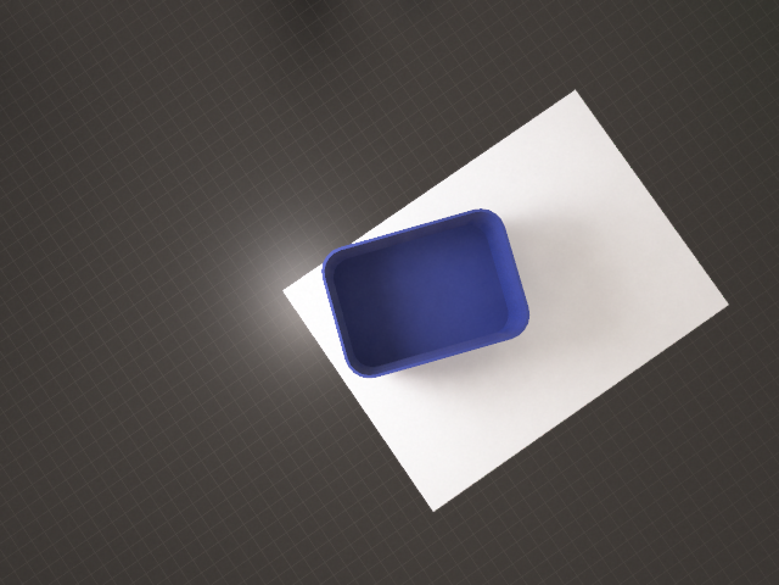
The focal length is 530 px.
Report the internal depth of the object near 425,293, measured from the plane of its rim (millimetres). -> 139 mm
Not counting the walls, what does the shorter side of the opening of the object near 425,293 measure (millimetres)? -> 220 mm
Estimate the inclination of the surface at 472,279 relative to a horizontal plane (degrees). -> 0°
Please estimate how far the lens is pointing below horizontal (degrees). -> 88°
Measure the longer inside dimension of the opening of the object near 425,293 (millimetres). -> 315 mm
